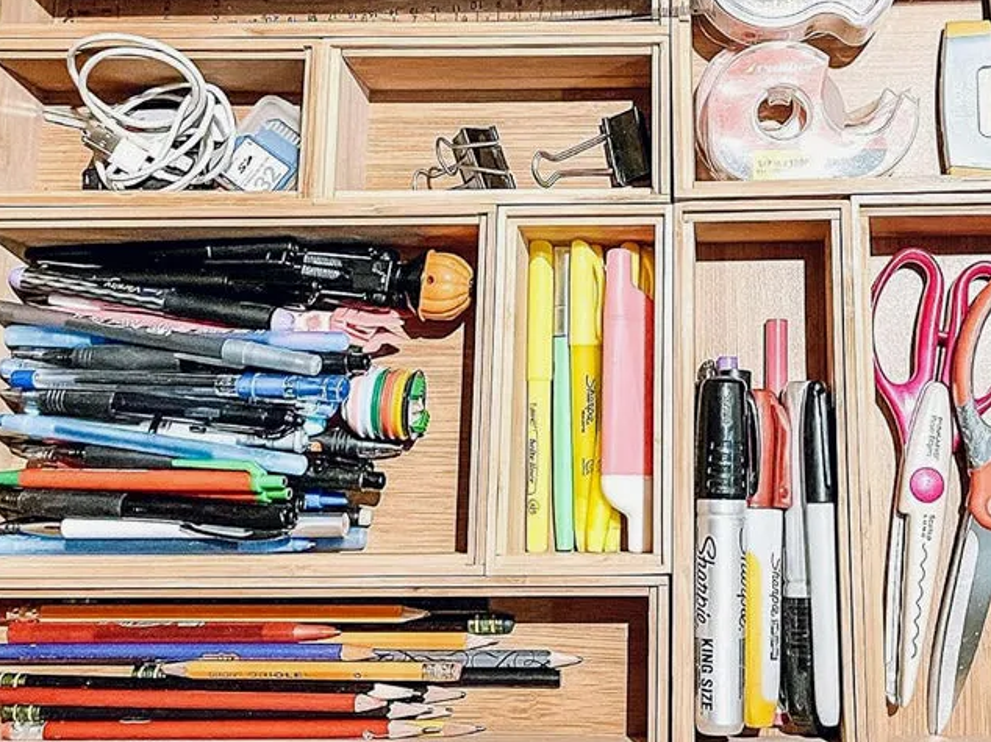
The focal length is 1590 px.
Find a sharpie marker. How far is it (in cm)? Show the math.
Position in the image: (719, 544)
Endpoints: (716, 734), (727, 356)
Span in pixels = √((727 - 716)² + (734 - 356)²) = 378 px
Physical span ≈ 14.4 cm
Distance = focal length × physical span / span in pixels = 1590 × 14.4 / 378 = 60.6 cm
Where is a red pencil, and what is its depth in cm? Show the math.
Position in the image: (228, 730)
Endpoints: (3, 733), (480, 730)
Span in pixels = √((480 - 3)² + (733 - 730)²) = 477 px
Physical span ≈ 18.3 cm
Distance = focal length × physical span / span in pixels = 1590 × 18.3 / 477 = 61.0 cm
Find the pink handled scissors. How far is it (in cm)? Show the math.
Position in the image: (926, 449)
Endpoints: (896, 703), (933, 256)
Span in pixels = √((933 - 896)² + (703 - 256)²) = 449 px
Physical span ≈ 18.0 cm
Distance = focal length × physical span / span in pixels = 1590 × 18.0 / 449 = 63.7 cm
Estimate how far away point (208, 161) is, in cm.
66.1
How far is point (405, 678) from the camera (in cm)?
62.0
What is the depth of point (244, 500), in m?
0.621
